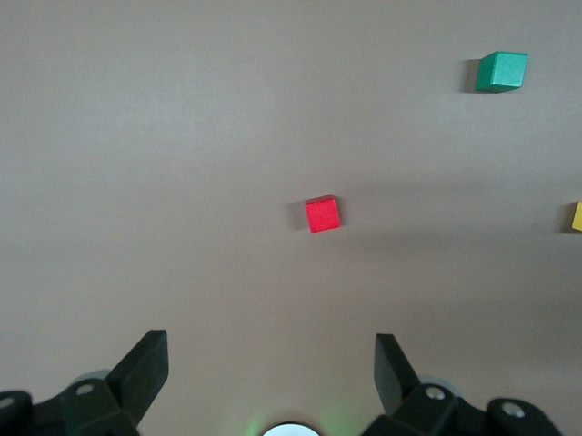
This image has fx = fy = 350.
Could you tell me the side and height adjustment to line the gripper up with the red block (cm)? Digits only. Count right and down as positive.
[+5.6, -4.8]

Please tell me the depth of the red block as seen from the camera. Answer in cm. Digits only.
58.1

